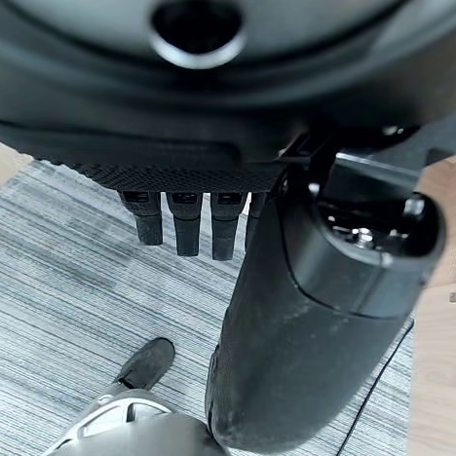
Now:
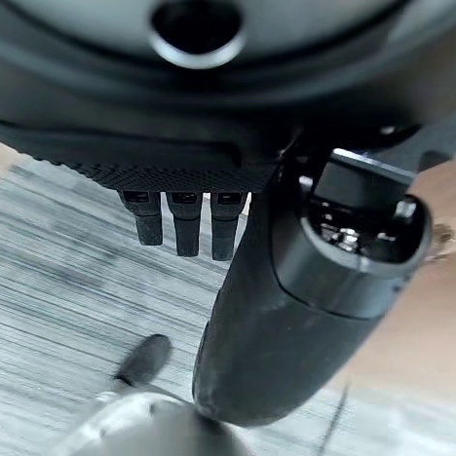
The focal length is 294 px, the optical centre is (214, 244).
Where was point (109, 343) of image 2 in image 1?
[116, 344]
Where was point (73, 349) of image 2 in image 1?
[81, 347]
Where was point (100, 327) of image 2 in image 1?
[108, 328]
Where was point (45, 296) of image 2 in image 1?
[57, 293]
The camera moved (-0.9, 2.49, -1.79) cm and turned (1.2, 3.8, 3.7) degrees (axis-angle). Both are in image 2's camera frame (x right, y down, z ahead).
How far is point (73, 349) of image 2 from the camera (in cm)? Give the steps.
Match in image 1: (81, 347)
Lens distortion: small
Corrected for the turn = (81, 347) rotated by (-1.2, -3.8, -3.7) degrees = (63, 367)
Shift in y = 367 - 349 = 18 px
Pixels from centre = 367 - 244 = 123 px
Depth = (focal length * move down - pixels from centre * move ahead) / shift = (294 * 2.49 - 123 * (-1.79)) / 18 = (732.06 - (-220.17)) / 18 = 952.23 / 18 = 52.9 cm
